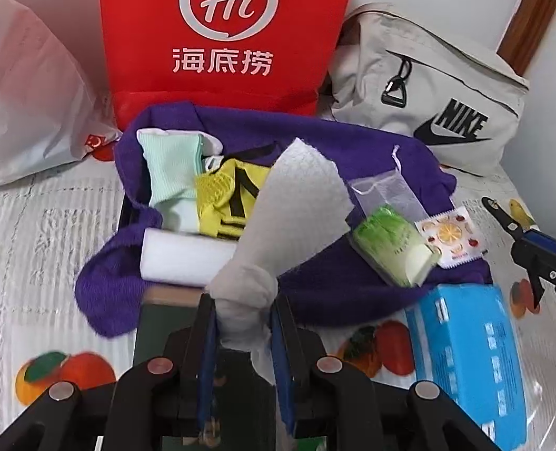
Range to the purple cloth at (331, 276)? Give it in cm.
27.3 cm

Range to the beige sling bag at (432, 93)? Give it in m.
0.345 m

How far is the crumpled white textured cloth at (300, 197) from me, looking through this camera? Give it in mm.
120 mm

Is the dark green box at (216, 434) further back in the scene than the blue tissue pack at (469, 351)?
No

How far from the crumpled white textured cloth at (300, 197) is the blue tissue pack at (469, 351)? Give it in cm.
19.3 cm

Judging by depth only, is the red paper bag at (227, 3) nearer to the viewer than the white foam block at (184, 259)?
No

